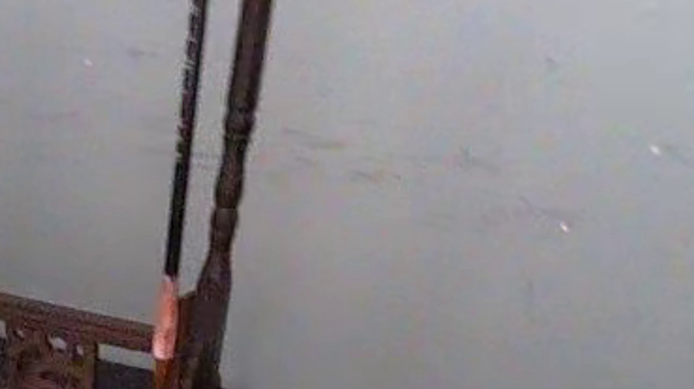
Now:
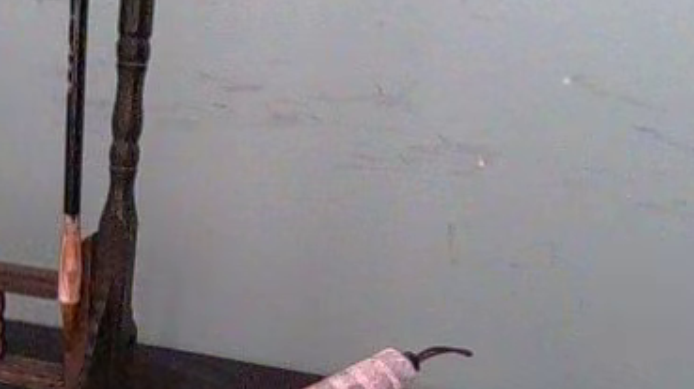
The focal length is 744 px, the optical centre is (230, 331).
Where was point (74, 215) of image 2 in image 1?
[173, 275]
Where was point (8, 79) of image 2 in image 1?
[100, 129]
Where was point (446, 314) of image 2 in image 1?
[521, 374]
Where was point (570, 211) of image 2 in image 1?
[654, 278]
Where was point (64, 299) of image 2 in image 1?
[159, 355]
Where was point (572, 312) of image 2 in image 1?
[652, 379]
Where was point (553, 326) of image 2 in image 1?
out of view
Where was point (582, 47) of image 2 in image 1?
[672, 117]
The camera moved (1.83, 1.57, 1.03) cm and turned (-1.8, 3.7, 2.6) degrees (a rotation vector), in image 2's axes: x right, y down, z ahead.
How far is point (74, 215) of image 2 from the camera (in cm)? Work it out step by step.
Match in image 1: (173, 275)
Lens distortion: small
Corrected for the turn = (173, 275) rotated by (1.8, -3.7, -2.6) degrees = (121, 255)
Parallax in x = 121 - 74 = 47 px
Pixels from centre = 121 - 230 = -109 px
Depth = (focal length * move right - pixels from centre * move ahead) / parallax = (744 * 1.83 - (-109) * 1.03) / 47 = (1361.52 - (-112.27)) / 47 = 1473.79 / 47 = 31.4 cm
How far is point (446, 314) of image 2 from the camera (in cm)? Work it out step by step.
Match in image 1: (521, 374)
Lens distortion: small
Corrected for the turn = (521, 374) rotated by (1.8, -3.7, -2.6) degrees = (468, 338)
Parallax in y = 338 - 314 = 24 px
Pixels from centre = 338 - 331 = 7 px
Depth = (focal length * move down - pixels from centre * move ahead) / parallax = (744 * 1.57 - 7 * 1.03) / 24 = (1168.08 - 7.21) / 24 = 1160.87 / 24 = 48.4 cm
